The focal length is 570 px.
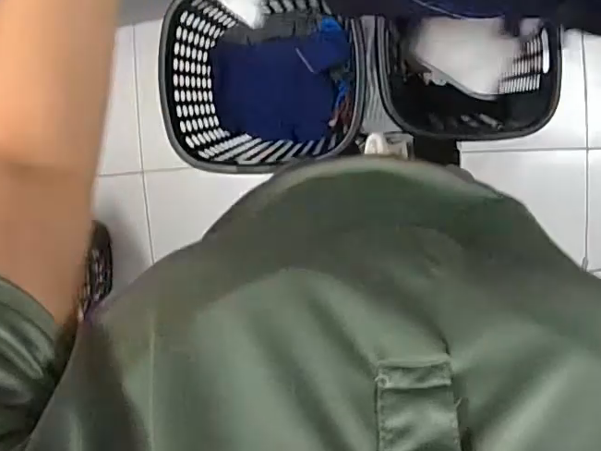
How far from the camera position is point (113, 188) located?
148.7 centimetres

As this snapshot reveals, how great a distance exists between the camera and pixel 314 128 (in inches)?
49.47

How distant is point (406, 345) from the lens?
0.677 feet

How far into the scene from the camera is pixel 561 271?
0.761ft

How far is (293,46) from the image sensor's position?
3.849 feet

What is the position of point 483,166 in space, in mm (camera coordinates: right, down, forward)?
(480, -157, 1445)

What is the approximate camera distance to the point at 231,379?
187 millimetres

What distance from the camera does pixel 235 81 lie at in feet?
3.999

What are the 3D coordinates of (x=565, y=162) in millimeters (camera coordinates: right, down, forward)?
(666, -161, 1322)

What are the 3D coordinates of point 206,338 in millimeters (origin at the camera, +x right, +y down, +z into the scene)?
(-33, 39, 195)

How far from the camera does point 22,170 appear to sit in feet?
0.820

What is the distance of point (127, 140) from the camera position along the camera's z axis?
1471 mm
